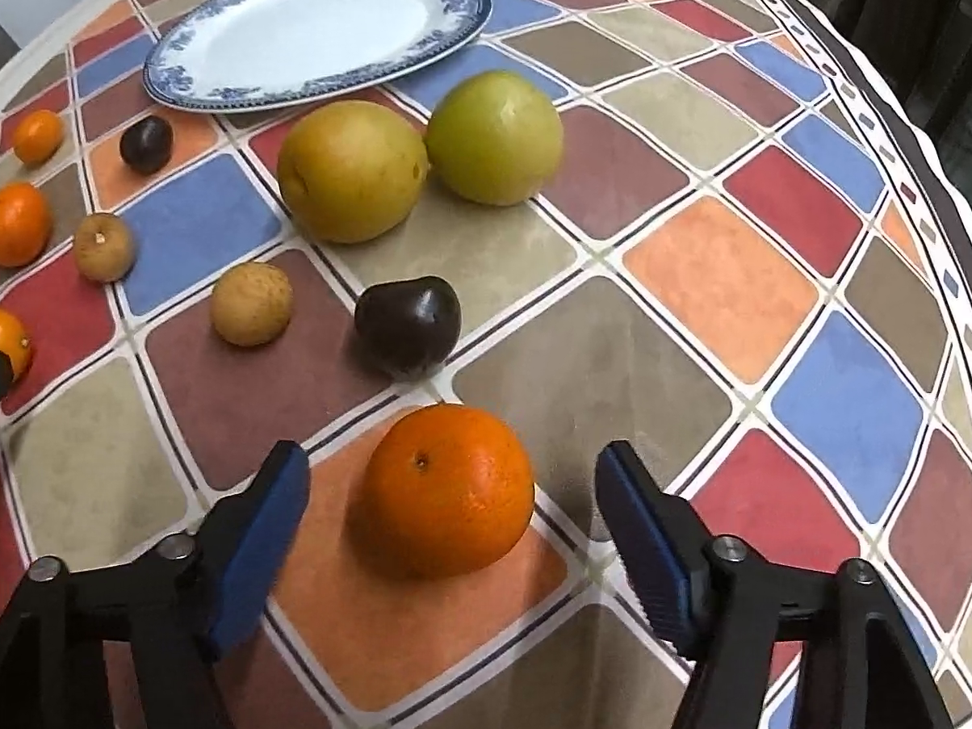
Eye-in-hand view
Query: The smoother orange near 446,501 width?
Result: approximately 0.039 m
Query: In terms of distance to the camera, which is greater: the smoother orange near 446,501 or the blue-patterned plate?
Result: the blue-patterned plate
